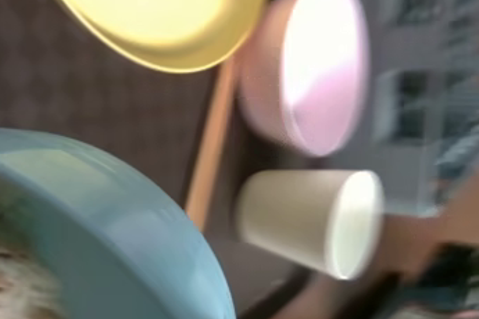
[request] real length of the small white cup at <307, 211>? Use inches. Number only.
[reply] 4.1
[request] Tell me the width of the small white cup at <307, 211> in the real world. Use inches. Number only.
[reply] 2.6
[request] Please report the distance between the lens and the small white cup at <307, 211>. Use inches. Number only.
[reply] 11.5
